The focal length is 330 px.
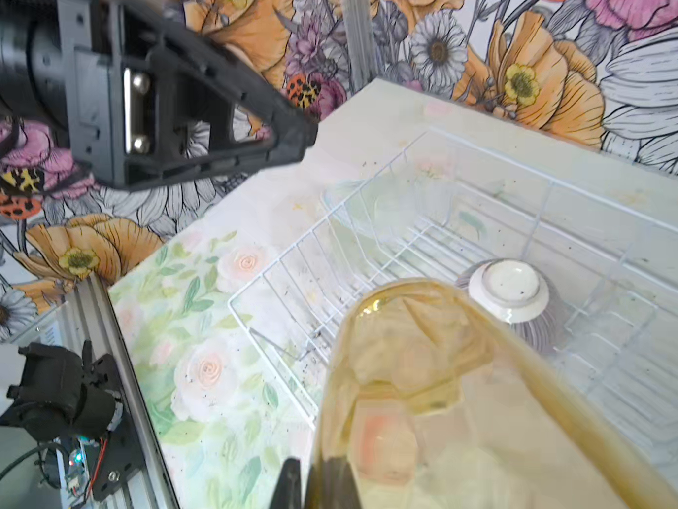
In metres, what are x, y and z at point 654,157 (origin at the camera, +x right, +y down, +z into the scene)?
(0.417, -0.118, 0.494)

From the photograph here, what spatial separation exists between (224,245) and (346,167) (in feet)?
0.851

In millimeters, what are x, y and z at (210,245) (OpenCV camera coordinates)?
(-237, -13, 592)

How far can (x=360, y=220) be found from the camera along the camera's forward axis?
54.2cm

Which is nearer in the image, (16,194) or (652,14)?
(652,14)

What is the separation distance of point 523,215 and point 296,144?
0.425m

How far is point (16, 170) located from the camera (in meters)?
0.483

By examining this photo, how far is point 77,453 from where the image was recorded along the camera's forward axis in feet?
1.310

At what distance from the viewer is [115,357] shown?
491mm

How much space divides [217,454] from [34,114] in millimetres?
364

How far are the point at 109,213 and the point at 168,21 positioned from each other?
0.604m

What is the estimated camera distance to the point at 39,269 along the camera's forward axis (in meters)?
0.558

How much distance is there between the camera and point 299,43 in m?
0.699

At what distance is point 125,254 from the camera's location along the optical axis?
0.650m

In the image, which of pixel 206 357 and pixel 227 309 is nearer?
pixel 206 357

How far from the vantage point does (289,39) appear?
68.1 centimetres

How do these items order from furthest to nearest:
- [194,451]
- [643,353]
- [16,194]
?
[16,194] > [194,451] > [643,353]

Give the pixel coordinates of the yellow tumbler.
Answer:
[486, 434]
